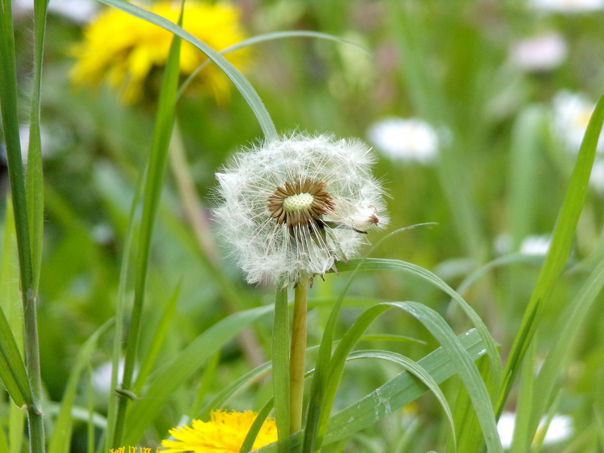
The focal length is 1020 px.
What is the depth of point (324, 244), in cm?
23.7
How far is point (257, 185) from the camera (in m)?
0.25
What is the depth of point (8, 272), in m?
0.29
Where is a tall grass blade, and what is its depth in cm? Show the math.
Location: (148, 218)
Edges: (115, 444), (176, 37)
Apparent size = √((176 - 115)² + (444 - 37)²) = 412 px
Real size ≈ 10.9 cm
Distance = focal length × real size / apparent size = 1020 × 10.9 / 412 = 27.0 cm
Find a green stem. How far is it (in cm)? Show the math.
Location: (297, 356)
Edges: (293, 432), (302, 279)
Apparent size = √((302 - 293)² + (432 - 279)²) = 153 px
Real size ≈ 3.6 cm
Distance = focal length × real size / apparent size = 1020 × 3.6 / 153 = 24.0 cm
